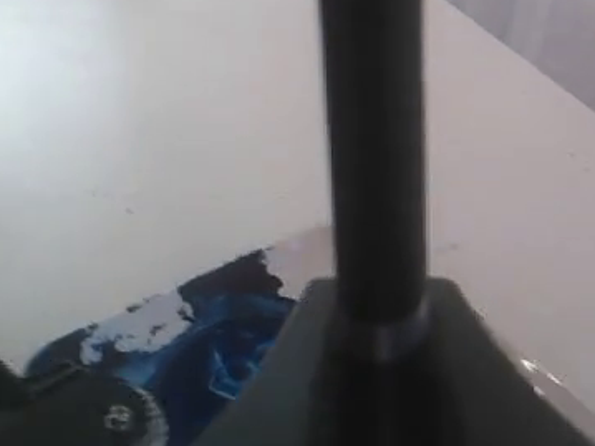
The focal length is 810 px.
[INFO] point (204, 106) vs point (19, 413) nearer: point (19, 413)
[INFO] more remote of point (48, 57) and point (584, 254): point (48, 57)
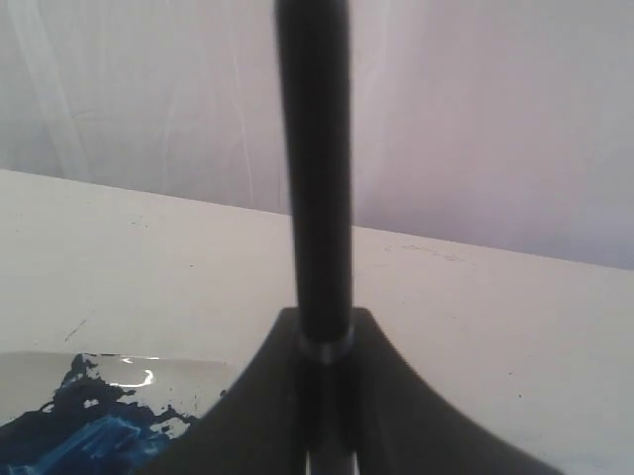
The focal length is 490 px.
[INFO] point (237, 23) vs point (625, 368) nearer: point (625, 368)
[INFO] more remote of point (110, 408) and point (574, 237): point (574, 237)
